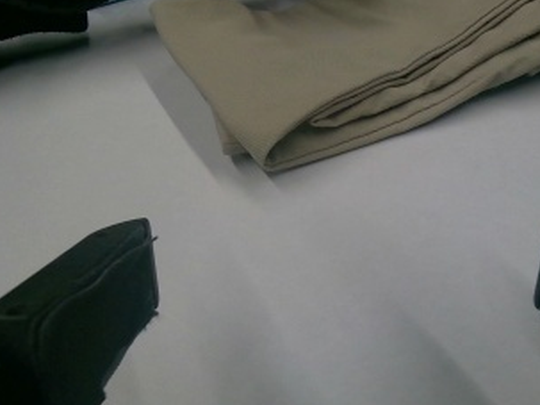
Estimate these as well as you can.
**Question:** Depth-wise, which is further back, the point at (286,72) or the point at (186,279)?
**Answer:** The point at (286,72).

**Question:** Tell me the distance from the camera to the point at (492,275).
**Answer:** 127 millimetres.

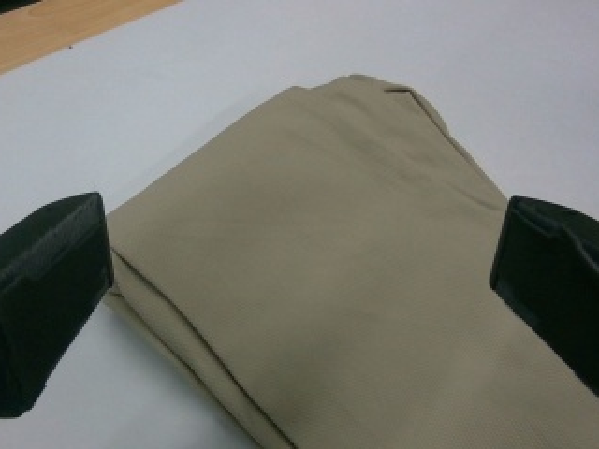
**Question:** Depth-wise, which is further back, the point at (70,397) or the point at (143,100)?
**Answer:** The point at (143,100).

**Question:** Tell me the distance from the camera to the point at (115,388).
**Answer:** 147 millimetres.

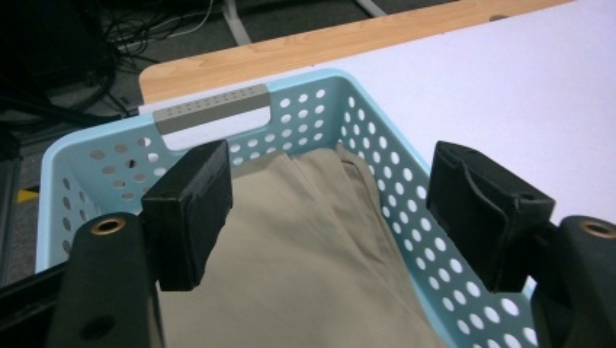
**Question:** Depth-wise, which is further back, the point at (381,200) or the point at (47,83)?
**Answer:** The point at (47,83).

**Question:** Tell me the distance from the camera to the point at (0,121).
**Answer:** 1250 millimetres.

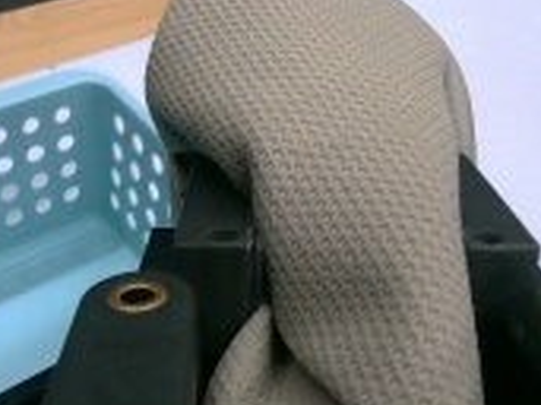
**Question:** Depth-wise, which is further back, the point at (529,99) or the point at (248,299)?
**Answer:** The point at (529,99).

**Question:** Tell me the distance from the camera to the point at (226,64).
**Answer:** 92 millimetres.

